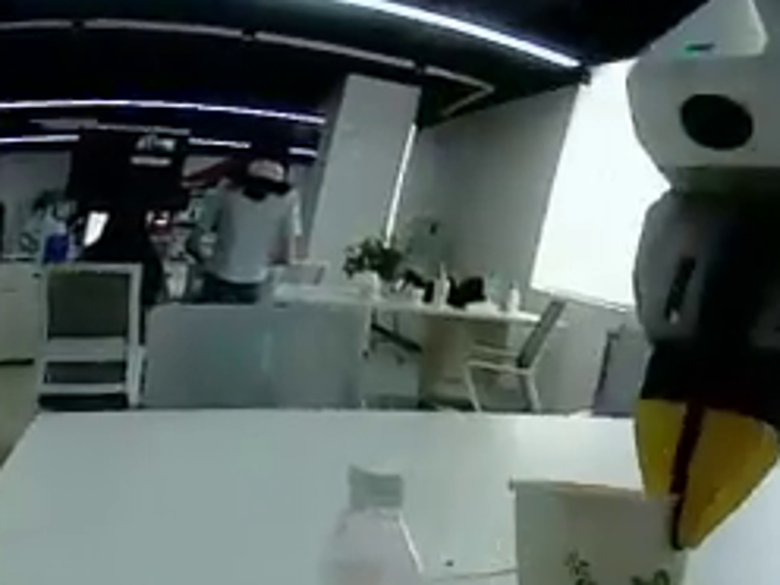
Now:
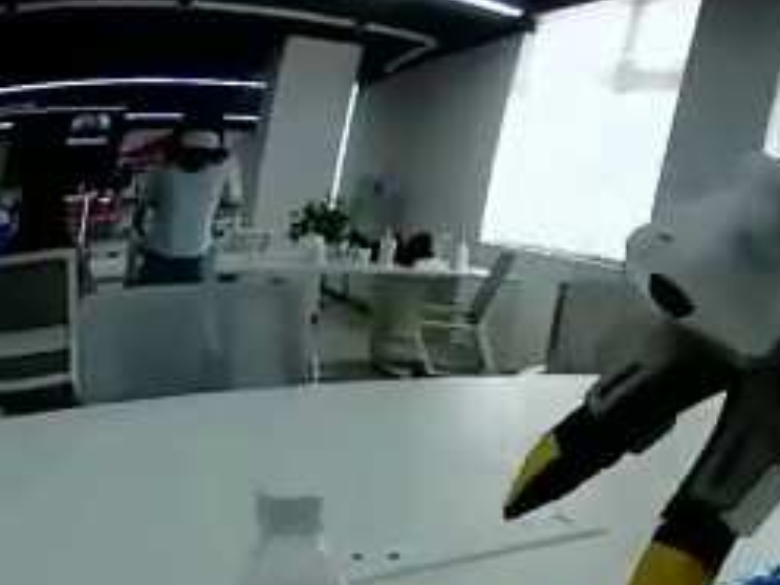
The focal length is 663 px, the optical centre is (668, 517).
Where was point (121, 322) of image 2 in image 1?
[181, 335]
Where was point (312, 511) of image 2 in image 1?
[396, 488]
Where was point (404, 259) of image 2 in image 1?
[456, 301]
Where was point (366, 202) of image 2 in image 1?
[421, 243]
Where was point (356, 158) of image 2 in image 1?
[412, 199]
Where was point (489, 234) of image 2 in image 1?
[540, 281]
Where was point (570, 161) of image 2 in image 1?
[621, 213]
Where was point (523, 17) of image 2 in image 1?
[579, 68]
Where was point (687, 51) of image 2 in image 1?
hidden
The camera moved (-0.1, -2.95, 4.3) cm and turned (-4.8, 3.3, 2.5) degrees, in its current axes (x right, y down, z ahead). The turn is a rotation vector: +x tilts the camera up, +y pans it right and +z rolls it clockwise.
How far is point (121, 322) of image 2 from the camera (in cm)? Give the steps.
Match in image 1: (181, 335)
Lens distortion: too large to triangulate
Depth ≈ 77.8 cm
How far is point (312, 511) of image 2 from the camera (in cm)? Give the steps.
Match in image 1: (396, 488)
Lens distortion: too large to triangulate
Depth ≈ 24.7 cm
